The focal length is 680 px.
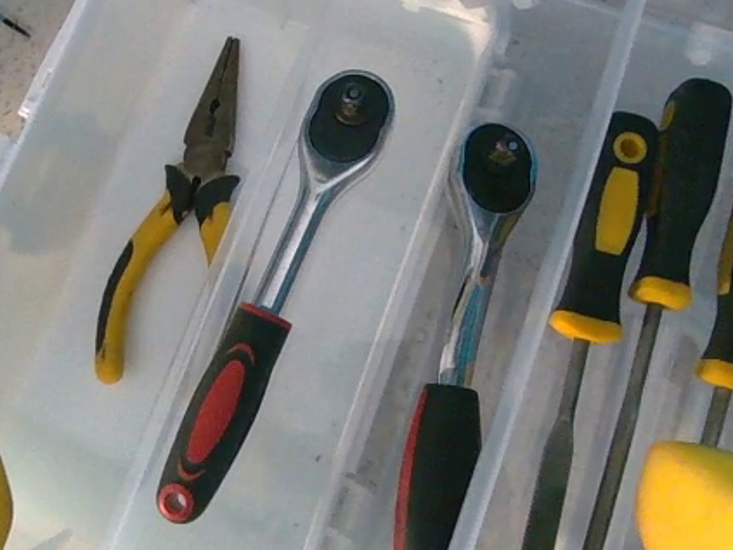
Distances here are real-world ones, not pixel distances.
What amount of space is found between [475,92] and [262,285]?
10.2 centimetres

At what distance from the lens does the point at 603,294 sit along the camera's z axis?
0.575 feet

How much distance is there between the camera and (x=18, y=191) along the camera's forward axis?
0.785 feet

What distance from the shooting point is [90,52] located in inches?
9.91

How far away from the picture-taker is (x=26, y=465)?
0.921ft

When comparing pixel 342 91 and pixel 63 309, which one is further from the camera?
pixel 63 309

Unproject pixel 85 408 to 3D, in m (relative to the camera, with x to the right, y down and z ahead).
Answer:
(-0.120, 0.057, 0.284)

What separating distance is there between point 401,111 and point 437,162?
0.028 m

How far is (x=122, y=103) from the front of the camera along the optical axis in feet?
0.947

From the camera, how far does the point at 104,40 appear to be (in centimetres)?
25.8

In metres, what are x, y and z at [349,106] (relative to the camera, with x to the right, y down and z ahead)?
(-0.006, -0.054, 0.214)

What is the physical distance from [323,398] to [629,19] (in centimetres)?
18.3

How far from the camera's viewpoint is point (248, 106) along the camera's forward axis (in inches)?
11.93

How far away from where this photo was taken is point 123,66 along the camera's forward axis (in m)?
0.279

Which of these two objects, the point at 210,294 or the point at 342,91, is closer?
the point at 342,91

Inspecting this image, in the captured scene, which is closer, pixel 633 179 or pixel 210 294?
pixel 633 179

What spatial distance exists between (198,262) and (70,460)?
3.88 inches
